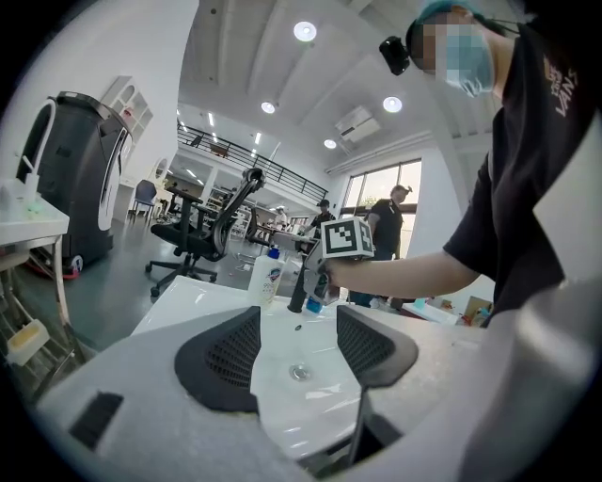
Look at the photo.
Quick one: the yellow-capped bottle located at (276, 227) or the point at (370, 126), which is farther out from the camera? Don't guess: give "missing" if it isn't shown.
missing

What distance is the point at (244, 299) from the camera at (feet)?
1.2 ft

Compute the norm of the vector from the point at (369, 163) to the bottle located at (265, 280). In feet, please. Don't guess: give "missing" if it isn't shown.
21.3 ft

